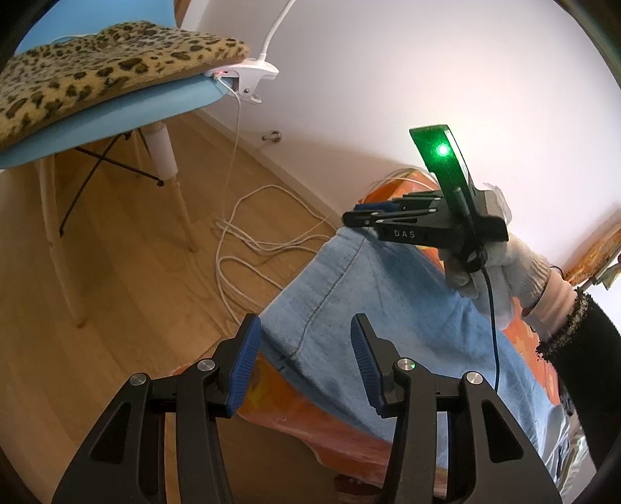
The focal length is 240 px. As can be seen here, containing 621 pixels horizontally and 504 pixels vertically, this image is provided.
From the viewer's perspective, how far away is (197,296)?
50.6cm

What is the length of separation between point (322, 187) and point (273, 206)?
7.36 inches

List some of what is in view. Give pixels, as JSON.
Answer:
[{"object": "blue chair", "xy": [101, 120]}, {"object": "leopard cushion", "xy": [97, 78]}]

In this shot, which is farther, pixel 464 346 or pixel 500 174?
pixel 500 174

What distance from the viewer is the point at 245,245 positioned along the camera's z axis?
0.640 metres

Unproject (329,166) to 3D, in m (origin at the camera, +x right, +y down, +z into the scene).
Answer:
(0.077, -0.307, 0.755)

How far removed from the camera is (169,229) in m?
0.564

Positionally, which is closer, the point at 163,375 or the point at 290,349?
the point at 290,349

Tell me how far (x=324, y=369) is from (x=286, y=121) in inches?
32.76

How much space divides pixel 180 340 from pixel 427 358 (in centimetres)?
46.3

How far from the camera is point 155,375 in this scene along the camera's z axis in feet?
1.207

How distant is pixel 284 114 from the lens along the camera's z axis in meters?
0.735

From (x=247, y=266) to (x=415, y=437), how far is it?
59.2 centimetres

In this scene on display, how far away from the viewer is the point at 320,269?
18.1 cm

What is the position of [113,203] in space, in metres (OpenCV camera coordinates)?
(-0.572, -0.161, 0.519)

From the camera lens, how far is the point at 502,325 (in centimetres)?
19.5

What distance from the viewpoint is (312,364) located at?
13.1 centimetres

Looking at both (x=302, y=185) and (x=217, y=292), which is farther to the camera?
(x=302, y=185)
